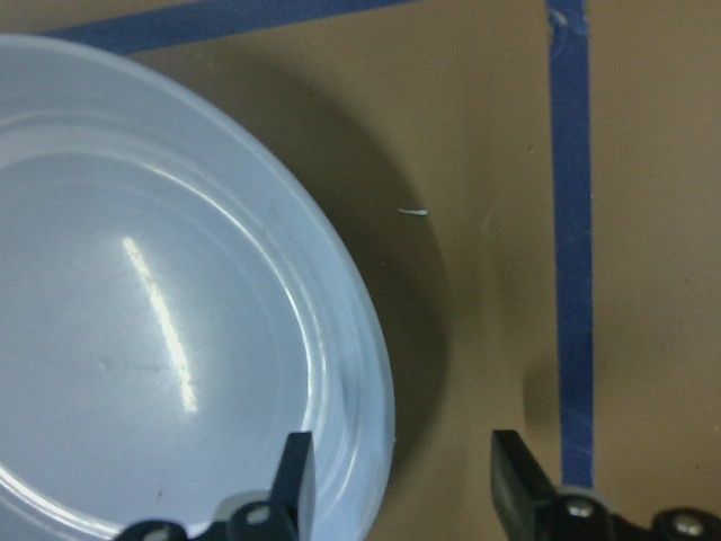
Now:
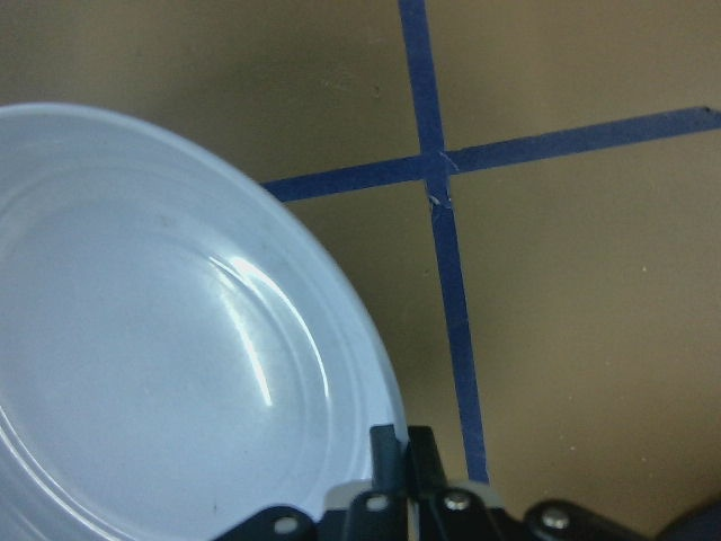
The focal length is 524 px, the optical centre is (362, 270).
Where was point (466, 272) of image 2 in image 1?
[599, 150]
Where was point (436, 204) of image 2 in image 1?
[561, 26]
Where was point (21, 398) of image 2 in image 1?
out of view
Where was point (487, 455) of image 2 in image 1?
[593, 453]
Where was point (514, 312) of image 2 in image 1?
[670, 223]
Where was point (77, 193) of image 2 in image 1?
out of view
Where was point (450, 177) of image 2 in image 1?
out of view
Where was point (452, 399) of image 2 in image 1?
[549, 363]
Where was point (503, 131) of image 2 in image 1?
out of view
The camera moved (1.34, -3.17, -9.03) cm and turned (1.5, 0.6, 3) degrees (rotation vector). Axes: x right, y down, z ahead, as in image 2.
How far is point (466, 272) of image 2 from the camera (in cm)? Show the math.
In image 1: (599, 150)
Lens distortion: small
Corrected for the turn = (599, 150) rotated by (-1.5, -0.6, -3) degrees = (585, 153)
Shift in x = 585 - 466 = 119 px
Pixels from centre = 585 - 362 = 223 px
Depth = (focal length × move right - pixels from centre × move ahead) / shift = (524 × 1.34 - 223 × (-9.03)) / 119 = (702.16 - (-2013.69)) / 119 = 2715.85 / 119 = 22.8 cm
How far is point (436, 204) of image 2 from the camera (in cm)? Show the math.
In image 1: (561, 26)
Lens distortion: small
Corrected for the turn = (561, 26) rotated by (-1.5, -0.6, -3) degrees = (540, 34)
Shift in y = 34 - 204 = -170 px
Pixels from centre = 34 - 270 = -236 px
Depth = (focal length × move down - pixels from centre × move ahead) / shift = (524 × (-3.17) - (-236) × (-9.03)) / (-170) = (-1661.08 - 2131.08) / (-170) = -3792.16 / (-170) = 22.3 cm
